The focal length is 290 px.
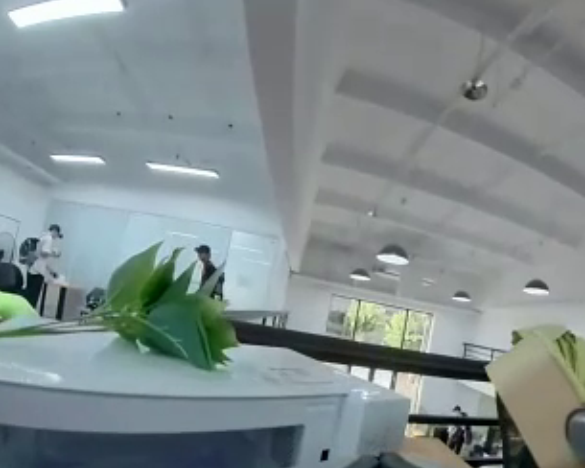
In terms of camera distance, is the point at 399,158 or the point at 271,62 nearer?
the point at 271,62

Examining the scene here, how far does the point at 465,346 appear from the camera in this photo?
4.813m

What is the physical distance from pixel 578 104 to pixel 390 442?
365.4cm

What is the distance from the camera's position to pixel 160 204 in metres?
5.421

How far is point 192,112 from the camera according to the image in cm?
449.0

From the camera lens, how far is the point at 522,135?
2.877 metres

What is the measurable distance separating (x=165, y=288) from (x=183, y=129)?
5.210 m

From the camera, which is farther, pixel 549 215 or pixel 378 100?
pixel 549 215

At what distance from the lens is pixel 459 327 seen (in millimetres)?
5091

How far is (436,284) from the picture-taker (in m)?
5.598

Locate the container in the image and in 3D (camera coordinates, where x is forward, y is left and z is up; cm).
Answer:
(545, 405), at (9.7, -13.4, -8.7)

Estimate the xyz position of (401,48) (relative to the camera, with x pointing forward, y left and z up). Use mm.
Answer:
(2607, -926, 1854)

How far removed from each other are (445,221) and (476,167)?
4.667 feet

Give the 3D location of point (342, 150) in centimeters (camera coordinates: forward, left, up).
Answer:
(453.0, -71.9, 129.7)

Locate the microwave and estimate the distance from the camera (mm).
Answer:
(131, 426), 173 mm

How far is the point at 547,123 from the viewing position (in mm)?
2518

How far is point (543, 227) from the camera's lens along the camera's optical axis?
3.926 meters

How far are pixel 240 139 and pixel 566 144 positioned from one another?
4.598 m

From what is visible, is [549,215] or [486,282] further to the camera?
[486,282]
